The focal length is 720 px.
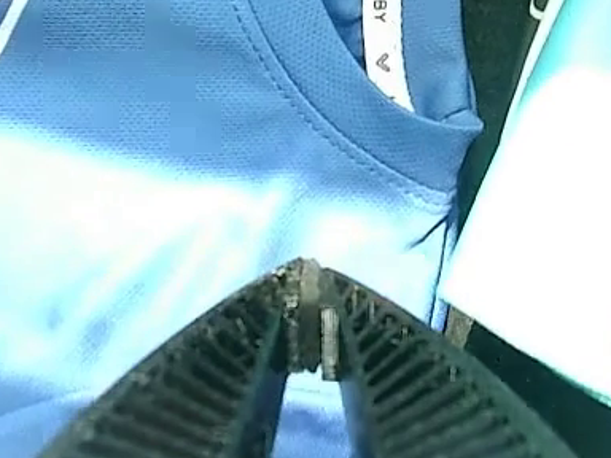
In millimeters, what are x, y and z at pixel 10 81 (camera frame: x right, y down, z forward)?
(-81, -41, 202)

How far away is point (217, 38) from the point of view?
0.654 ft

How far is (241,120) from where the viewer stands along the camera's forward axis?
0.661 ft

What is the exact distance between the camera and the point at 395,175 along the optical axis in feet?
0.67

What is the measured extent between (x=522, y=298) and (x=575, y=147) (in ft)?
0.11

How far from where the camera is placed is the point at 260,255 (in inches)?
8.05

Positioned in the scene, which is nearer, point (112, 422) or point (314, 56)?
point (112, 422)

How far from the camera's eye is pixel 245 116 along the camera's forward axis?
0.20m

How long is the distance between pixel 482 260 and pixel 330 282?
0.04 metres

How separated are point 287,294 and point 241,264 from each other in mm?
79

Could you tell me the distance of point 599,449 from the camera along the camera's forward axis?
22.2cm

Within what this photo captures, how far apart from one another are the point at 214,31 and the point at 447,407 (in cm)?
13.7

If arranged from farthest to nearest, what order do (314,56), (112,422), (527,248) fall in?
(314,56)
(527,248)
(112,422)

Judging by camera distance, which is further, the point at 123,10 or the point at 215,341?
the point at 123,10

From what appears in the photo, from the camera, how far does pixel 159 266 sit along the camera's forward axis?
20.4 centimetres

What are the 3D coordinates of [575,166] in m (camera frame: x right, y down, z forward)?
(0.056, -0.013, 0.147)

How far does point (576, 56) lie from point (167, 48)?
0.357ft

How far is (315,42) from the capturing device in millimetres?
199

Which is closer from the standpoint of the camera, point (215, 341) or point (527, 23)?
point (215, 341)

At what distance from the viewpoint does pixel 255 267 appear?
0.20 meters

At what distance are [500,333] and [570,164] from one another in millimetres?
38

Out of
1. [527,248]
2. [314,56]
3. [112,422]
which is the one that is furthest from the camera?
[314,56]

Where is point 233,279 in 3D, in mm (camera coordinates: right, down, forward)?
(-20, 14, 205)
